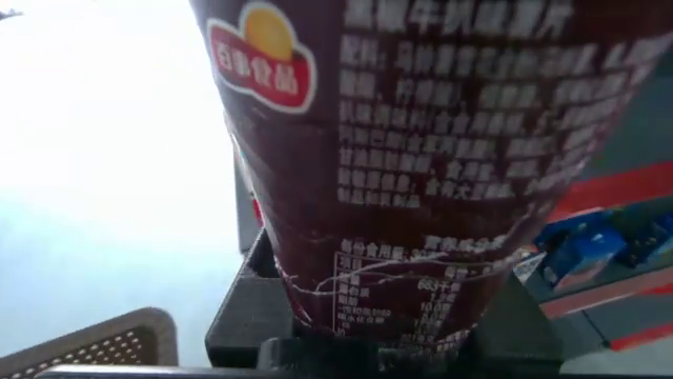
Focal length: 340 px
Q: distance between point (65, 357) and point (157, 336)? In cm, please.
They're about 8.9 cm apart.
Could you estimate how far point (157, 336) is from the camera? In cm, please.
Depth: 32.7 cm.
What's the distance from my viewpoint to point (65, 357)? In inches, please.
Depth: 12.8 in.
